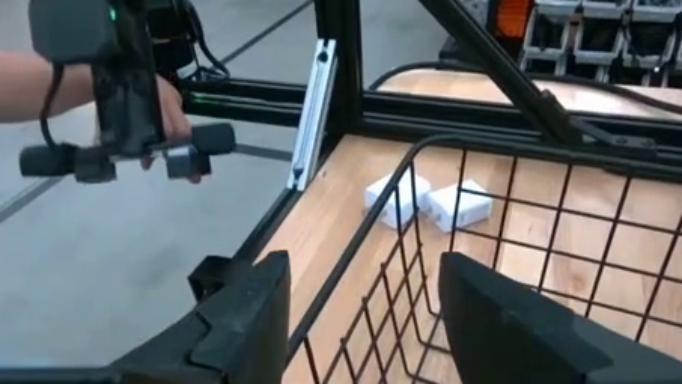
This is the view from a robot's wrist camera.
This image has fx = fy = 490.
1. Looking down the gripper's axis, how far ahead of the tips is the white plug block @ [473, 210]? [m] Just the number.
0.284
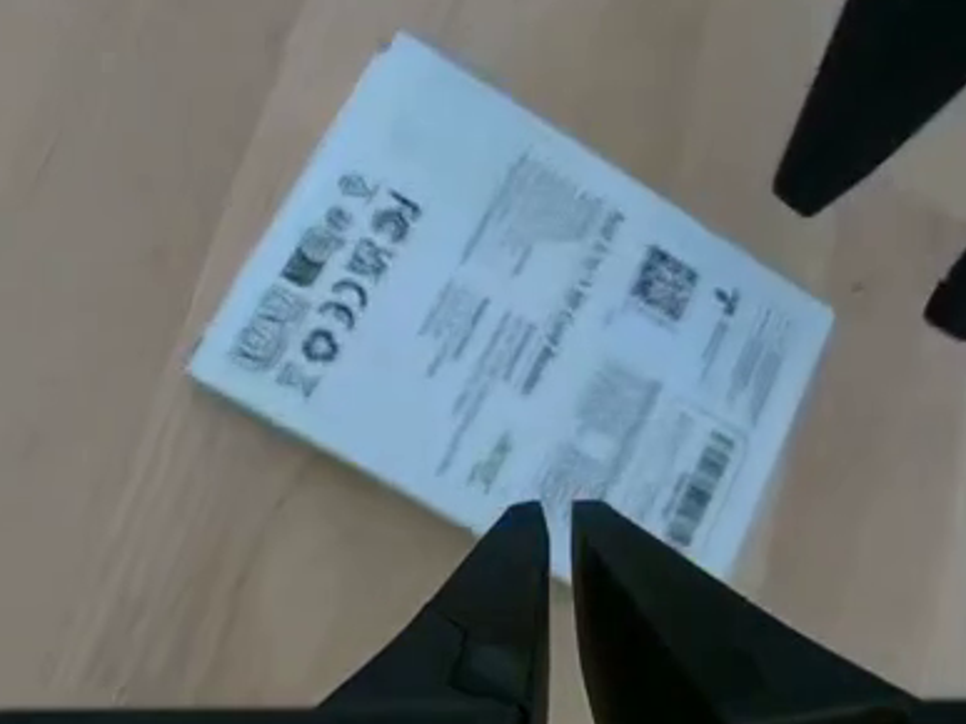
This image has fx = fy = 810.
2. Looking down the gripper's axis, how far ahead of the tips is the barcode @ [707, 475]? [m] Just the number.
0.058
